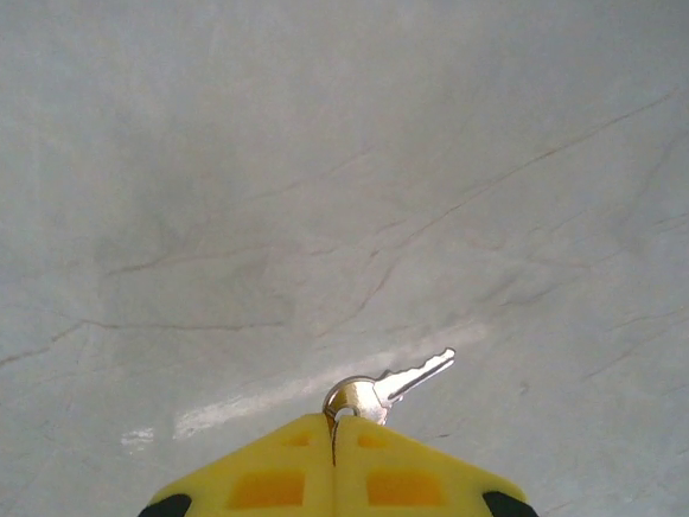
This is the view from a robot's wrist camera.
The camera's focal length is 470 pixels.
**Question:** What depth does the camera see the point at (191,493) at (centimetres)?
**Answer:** 6.3 centimetres.

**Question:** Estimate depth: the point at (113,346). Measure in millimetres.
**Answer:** 137 millimetres.

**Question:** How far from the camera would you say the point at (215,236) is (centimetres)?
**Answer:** 14.0 centimetres.

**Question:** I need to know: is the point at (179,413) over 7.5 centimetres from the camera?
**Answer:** Yes.

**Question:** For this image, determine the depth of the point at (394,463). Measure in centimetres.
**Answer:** 7.1 centimetres.

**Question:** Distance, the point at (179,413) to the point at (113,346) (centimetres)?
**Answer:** 3.0 centimetres.

